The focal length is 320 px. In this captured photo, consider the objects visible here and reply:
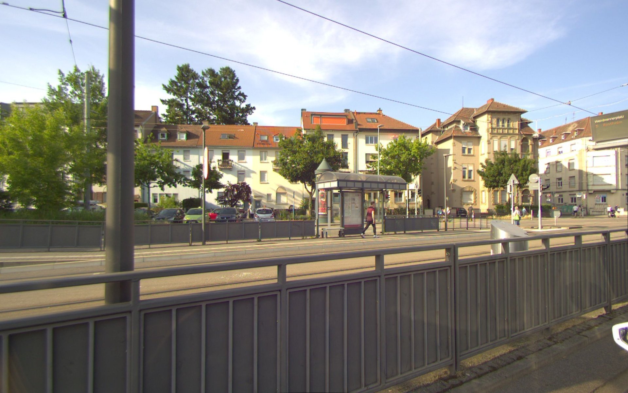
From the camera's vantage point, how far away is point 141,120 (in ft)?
153

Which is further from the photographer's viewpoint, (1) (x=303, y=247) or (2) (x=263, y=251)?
(1) (x=303, y=247)

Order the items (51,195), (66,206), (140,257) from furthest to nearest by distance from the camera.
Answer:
(66,206) > (51,195) > (140,257)

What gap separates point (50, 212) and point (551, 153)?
83.2m

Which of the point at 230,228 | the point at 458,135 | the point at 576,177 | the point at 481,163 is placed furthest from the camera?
the point at 576,177

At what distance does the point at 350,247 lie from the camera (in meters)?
11.9

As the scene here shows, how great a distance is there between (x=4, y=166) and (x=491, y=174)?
156ft

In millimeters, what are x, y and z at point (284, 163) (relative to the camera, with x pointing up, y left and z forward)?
(4148, 3971, 39850)

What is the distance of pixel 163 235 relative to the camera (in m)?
12.1

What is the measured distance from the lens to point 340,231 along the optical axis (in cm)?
1598

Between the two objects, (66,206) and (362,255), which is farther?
(66,206)

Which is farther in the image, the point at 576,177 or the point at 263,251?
the point at 576,177

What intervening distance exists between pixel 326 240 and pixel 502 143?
1525 inches

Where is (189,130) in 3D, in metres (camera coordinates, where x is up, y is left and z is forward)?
(10.17, 19.59, 49.70)

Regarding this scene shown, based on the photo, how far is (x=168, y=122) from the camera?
167 feet

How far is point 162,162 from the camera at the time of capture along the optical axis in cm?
2341

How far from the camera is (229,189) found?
4232cm

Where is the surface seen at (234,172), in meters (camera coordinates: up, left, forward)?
(3.78, 12.14, 47.78)

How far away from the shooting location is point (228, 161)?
47556 millimetres

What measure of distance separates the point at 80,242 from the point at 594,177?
7817 centimetres

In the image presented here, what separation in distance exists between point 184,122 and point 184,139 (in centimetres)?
518

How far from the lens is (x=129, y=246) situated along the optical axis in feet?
37.7

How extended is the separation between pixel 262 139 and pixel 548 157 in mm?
62026
